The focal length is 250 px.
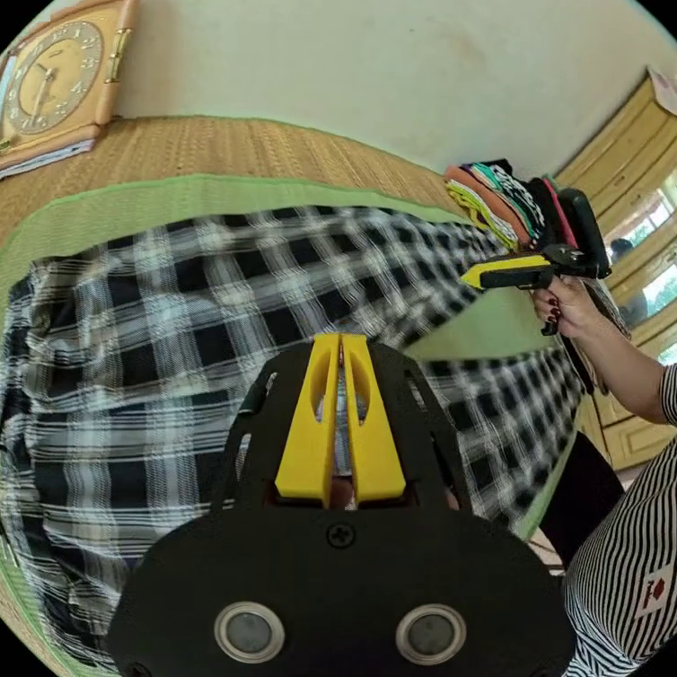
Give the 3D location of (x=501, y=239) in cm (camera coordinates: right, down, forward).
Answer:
(52.0, -32.1, 67.9)

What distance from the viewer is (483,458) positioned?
0.914ft

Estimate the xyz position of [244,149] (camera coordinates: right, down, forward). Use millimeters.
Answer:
(-181, -366, 391)

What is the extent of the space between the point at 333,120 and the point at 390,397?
77.6 cm

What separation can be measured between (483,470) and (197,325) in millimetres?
373

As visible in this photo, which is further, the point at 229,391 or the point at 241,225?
the point at 241,225

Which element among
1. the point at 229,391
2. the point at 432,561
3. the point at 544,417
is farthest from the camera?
the point at 544,417

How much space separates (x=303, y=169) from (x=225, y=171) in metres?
0.157

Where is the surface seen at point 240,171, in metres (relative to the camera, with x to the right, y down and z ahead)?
(-0.165, -0.282, 0.354)

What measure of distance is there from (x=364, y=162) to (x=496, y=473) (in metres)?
0.720

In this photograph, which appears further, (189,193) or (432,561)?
(189,193)

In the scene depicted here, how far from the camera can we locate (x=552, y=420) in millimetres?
389

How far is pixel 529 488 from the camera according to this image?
283mm

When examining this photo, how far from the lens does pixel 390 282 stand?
1.184 feet

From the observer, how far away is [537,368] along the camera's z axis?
17.98 inches

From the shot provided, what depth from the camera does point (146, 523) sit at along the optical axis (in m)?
0.121

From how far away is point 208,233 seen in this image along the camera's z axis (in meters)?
0.257

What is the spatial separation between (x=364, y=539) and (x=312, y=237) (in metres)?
0.345

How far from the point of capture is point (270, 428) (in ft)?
0.248

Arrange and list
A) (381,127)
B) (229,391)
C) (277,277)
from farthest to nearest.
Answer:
(381,127) → (277,277) → (229,391)

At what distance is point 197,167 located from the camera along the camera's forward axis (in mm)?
320

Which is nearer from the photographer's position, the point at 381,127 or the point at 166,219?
the point at 166,219

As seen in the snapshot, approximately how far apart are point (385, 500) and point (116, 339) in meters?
0.244
